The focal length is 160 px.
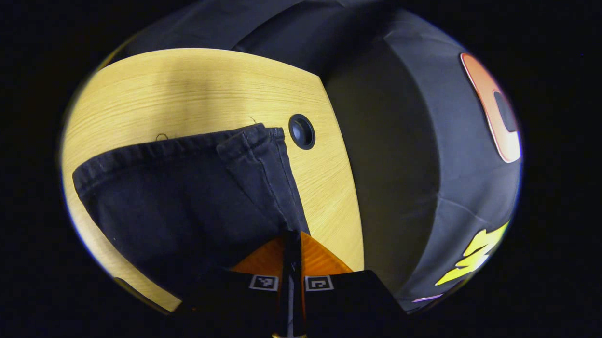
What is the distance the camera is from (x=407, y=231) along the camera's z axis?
0.23m

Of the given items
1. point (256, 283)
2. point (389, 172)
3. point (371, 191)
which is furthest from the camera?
point (371, 191)

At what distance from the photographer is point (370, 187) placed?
0.912ft

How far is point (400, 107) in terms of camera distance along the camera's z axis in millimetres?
190

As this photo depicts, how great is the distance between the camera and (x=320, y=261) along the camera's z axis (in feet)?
0.28

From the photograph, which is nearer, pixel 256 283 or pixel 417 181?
pixel 256 283

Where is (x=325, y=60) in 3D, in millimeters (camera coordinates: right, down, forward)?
(54, -260, 245)

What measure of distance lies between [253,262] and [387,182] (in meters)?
0.26

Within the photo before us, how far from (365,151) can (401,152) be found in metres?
0.07

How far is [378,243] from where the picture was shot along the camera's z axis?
29.3 centimetres

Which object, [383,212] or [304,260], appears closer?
[304,260]

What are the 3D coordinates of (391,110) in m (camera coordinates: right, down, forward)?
(0.147, -0.109, 0.202)

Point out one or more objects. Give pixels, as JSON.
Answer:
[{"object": "table", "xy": [193, 88]}]

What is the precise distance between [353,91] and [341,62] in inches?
3.12

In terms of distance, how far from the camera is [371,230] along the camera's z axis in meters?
0.30

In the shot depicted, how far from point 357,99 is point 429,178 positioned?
19.9 cm

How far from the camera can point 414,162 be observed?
202 mm

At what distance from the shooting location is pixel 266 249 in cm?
10.1
